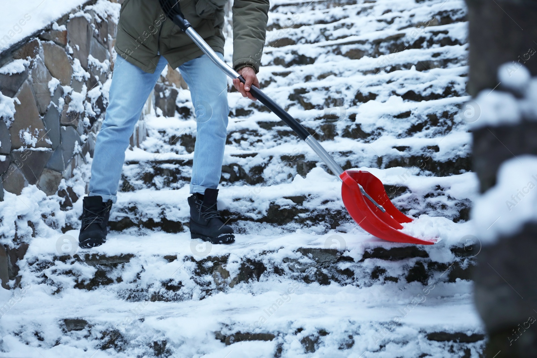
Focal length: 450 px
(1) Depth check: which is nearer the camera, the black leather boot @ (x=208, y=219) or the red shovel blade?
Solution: the red shovel blade
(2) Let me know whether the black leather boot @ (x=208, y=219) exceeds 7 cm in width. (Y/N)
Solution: Y
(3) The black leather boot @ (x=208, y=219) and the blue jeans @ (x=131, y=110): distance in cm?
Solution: 51 cm
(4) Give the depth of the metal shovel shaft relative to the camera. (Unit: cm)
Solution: 159 cm
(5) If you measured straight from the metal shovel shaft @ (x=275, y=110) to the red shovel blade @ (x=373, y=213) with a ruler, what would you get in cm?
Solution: 50 cm
